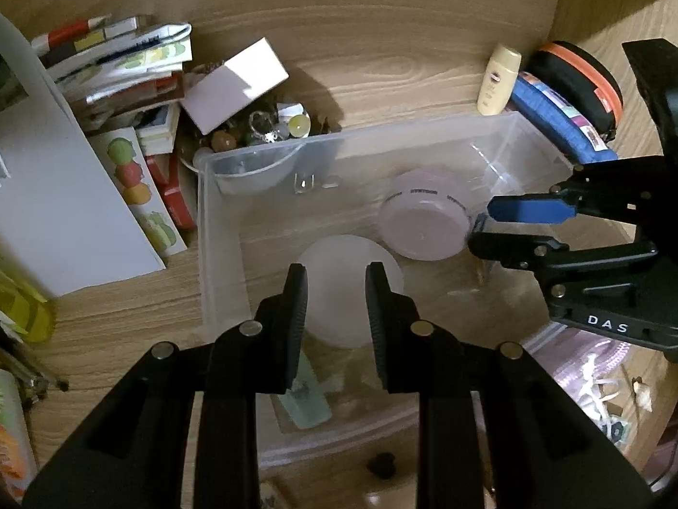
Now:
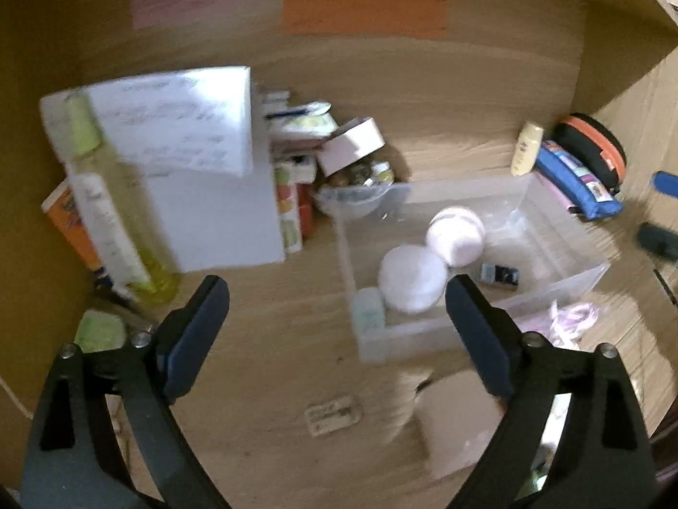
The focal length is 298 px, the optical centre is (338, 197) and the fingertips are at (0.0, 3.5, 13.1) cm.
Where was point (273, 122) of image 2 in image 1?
[103, 67]
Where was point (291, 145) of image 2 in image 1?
[124, 97]
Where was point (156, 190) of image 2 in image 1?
out of view
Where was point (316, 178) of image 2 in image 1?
[178, 144]
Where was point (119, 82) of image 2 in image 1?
out of view
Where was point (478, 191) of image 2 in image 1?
[442, 135]
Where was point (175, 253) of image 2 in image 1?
[38, 275]
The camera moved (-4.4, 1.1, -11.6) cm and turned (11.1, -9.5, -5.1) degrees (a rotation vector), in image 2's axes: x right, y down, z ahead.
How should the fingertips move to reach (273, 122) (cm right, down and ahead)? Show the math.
In image 1: (103, 67)
Lens distortion: too large to triangulate
Depth ≈ 26.1 cm
Right of the camera ≈ -5.9 cm
Down from the camera ≈ -6.8 cm
Offset = (right, down, depth) - fingertips = (-5.9, -6.8, 26.1) - (0.0, 3.5, 13.1) = (-5.9, -10.3, 13.0) cm
Between the fingers? no
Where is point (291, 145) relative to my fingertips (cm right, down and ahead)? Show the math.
In image 1: (124, 97)
Lens distortion: too large to triangulate
Depth ≈ 25.9 cm
Right of the camera = (x - centre x) * depth / focal length = (291 - 338) * 25.9 / 298 = -4.1 cm
Down from the camera = (y - centre y) * depth / focal length = (145 - 197) * 25.9 / 298 = -4.5 cm
Offset = (right, down, depth) - fingertips = (-4.1, -4.5, 25.9) - (0.0, 3.5, 13.1) = (-4.1, -8.0, 12.8) cm
Between the fingers? no
